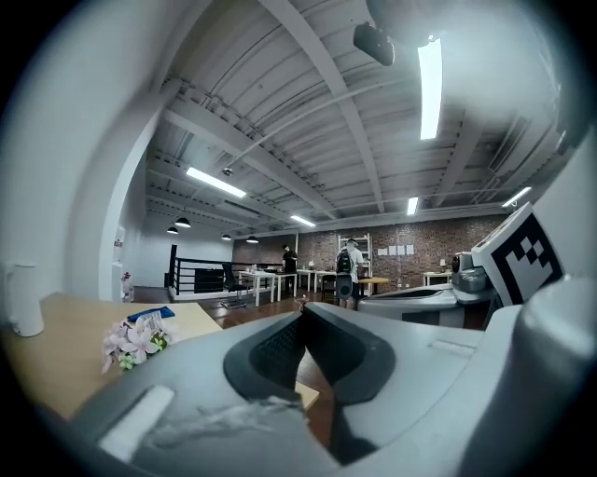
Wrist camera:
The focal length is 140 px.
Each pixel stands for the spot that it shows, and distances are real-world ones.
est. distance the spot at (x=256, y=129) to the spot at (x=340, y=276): 2.67 m
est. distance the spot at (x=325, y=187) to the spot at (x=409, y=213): 2.34 m
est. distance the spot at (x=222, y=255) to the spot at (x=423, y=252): 7.00 m
